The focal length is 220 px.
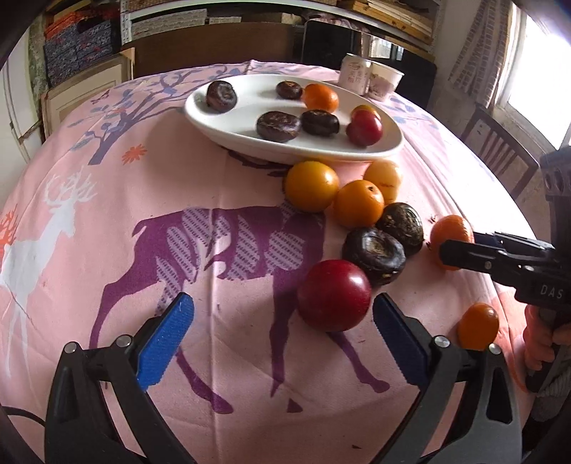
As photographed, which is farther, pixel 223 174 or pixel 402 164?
pixel 402 164

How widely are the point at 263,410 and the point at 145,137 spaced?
279 millimetres

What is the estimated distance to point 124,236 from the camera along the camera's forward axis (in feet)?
0.426

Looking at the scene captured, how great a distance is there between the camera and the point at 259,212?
157 millimetres

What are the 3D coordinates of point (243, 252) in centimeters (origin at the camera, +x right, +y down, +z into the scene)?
(-2.5, 1.1, 13.7)

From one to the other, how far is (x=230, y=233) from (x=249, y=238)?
1.3cm

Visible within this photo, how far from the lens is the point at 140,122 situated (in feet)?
0.743

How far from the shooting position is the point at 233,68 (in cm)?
38.8

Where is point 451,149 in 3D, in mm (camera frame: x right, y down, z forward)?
(302, -154, 285)

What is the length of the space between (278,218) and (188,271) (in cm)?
7.2

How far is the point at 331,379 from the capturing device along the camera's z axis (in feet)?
0.314

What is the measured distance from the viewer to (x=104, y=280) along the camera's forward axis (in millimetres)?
108

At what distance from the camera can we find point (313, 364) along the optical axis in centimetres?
10.1

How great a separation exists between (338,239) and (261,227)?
0.054m

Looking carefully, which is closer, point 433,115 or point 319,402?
point 319,402

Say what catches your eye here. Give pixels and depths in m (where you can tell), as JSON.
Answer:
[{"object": "mandarin", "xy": [450, 232], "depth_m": 0.126}, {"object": "wooden chair", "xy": [500, 150]}, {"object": "red plum", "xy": [334, 295], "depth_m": 0.093}, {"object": "white oval plate", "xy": [228, 134], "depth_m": 0.146}, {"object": "kumquat", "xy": [478, 326]}]

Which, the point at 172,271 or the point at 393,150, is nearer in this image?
the point at 172,271

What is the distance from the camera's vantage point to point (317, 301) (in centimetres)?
9.6
